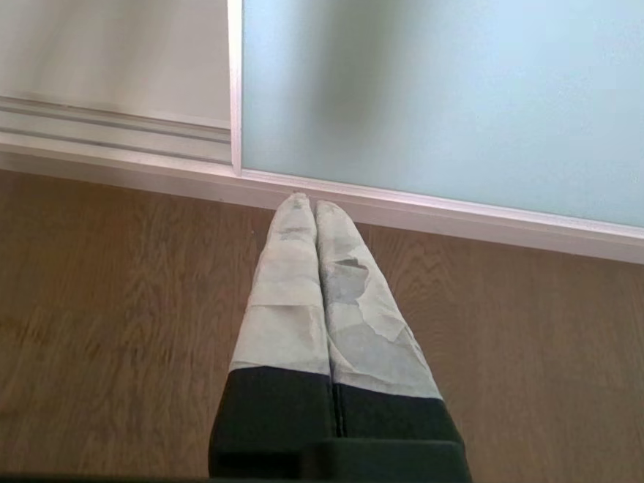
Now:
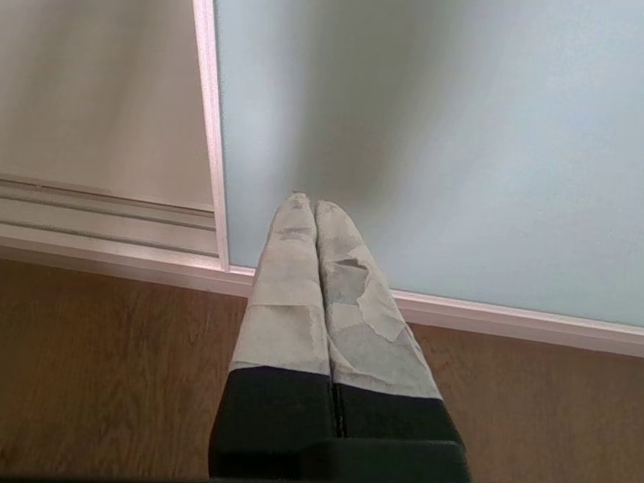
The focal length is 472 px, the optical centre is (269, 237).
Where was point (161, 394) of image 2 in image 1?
[179, 288]
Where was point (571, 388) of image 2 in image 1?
[554, 286]
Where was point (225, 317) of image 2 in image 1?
[236, 223]
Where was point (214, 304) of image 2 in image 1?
[226, 212]
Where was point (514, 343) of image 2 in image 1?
[502, 248]
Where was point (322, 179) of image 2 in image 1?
[325, 53]
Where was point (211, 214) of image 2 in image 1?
[227, 130]
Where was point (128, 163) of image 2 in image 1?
[147, 85]
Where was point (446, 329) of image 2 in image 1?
[439, 236]
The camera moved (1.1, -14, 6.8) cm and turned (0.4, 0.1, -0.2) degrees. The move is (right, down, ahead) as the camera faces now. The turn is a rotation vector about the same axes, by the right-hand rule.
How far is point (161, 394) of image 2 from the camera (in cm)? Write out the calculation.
Match in image 1: (179, 288)
Lens distortion: small
With the camera's turn undone = (179, 288) rotated by (-0.4, -0.1, 0.2) degrees = (178, 291)
Shift in y = 291 − 394 = -103 px
Pixels from centre = 291 − 237 = 54 px
Depth = (focal length × move down − pixels from centre × move ahead) / shift = (472 × (-14) − 54 × 6.8) / (-103) = (-6608 − 367.2) / (-103) = -6975.2 / (-103) = 67.7 cm
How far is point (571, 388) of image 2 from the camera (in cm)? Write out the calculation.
Match in image 1: (554, 286)
Lens distortion: small
With the camera's turn undone = (554, 286) rotated by (-0.4, -0.1, 0.2) degrees = (553, 290)
Shift in y = 290 − 388 = -98 px
Pixels from centre = 290 − 237 = 53 px
Depth = (focal length × move down − pixels from centre × move ahead) / shift = (472 × (-14) − 53 × 6.8) / (-98) = (-6608 − 360.4) / (-98) = -6968.4 / (-98) = 71.1 cm
